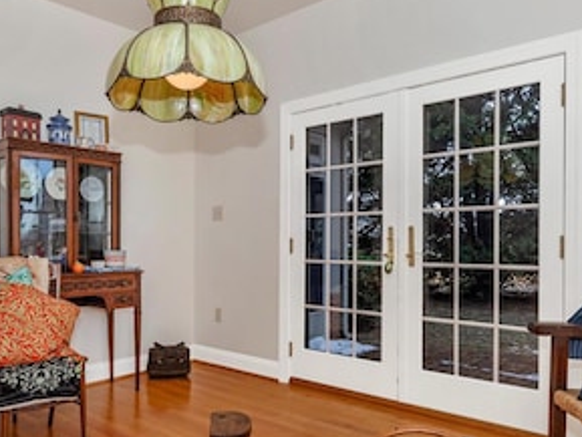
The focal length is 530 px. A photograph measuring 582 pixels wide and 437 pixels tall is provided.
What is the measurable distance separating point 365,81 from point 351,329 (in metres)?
1.67

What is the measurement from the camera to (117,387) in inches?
143

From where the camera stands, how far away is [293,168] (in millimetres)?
3966

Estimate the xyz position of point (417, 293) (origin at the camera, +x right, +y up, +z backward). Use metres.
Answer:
(0.76, -0.47, -3.26)

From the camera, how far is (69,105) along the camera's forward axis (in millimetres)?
3725

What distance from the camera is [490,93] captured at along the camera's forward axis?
3.04m

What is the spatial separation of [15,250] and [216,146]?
1.85 m

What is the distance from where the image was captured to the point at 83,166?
3605 millimetres

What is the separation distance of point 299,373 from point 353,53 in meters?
2.29

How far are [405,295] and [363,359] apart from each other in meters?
0.57

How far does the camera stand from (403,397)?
131 inches

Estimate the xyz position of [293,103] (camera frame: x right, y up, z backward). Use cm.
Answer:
(0, 84, -396)

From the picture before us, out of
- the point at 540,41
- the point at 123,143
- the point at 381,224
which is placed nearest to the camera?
the point at 540,41

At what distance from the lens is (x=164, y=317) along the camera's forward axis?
4315 mm

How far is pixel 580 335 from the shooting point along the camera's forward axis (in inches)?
85.2

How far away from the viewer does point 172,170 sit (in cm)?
443

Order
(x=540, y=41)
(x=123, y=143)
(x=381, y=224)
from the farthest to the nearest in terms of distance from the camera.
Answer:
(x=123, y=143) → (x=381, y=224) → (x=540, y=41)

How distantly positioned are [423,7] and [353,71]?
581mm

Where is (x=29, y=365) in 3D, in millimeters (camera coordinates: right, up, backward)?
(-1303, -732, -2494)

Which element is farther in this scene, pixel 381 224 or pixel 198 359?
pixel 198 359

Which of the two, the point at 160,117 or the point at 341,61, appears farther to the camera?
the point at 341,61

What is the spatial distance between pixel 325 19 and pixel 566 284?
2346 mm

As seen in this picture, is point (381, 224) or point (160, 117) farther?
point (381, 224)
